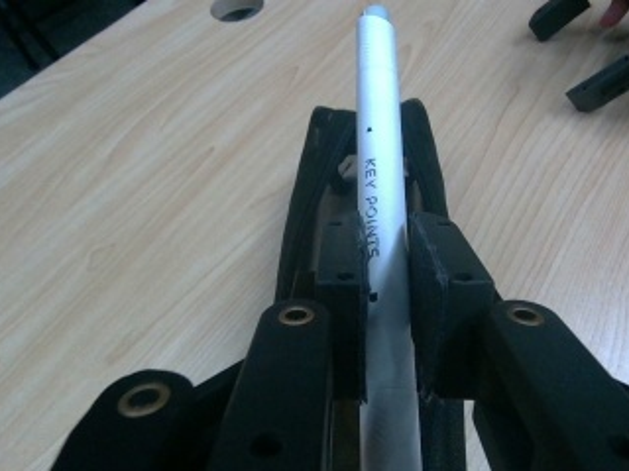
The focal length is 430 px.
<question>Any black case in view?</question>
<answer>yes</answer>
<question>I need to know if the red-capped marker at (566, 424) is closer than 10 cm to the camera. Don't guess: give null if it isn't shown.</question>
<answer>null</answer>
